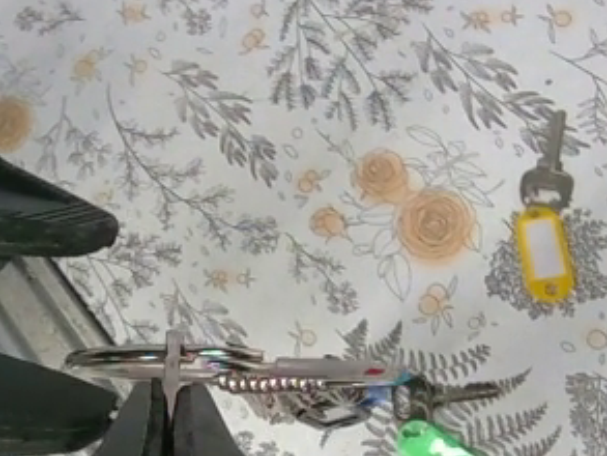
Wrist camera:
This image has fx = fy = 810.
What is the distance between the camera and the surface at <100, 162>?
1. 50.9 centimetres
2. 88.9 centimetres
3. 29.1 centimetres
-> 1.
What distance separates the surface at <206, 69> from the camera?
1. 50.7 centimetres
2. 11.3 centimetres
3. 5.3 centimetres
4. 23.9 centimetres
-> 1.
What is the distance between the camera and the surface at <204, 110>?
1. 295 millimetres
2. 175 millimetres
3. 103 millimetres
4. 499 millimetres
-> 4.
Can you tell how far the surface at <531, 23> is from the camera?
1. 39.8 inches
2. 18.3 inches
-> 2.
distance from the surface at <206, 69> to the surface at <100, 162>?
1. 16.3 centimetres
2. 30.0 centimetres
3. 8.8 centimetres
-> 3.
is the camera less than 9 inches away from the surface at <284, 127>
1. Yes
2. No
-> 2.
